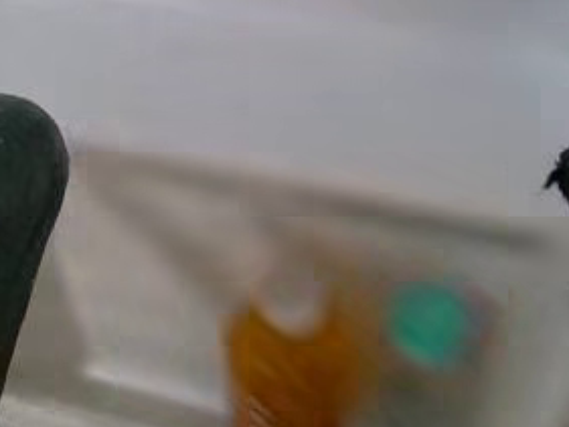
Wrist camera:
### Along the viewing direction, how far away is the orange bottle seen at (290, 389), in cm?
Approx. 36.2cm

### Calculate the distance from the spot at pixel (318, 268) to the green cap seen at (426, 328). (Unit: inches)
Approx. 1.9in

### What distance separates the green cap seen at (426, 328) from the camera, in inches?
Approx. 13.0in

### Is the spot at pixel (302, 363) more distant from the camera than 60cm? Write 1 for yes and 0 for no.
0

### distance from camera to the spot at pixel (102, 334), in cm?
Approx. 44.0cm

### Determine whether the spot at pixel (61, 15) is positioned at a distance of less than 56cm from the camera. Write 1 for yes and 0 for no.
1

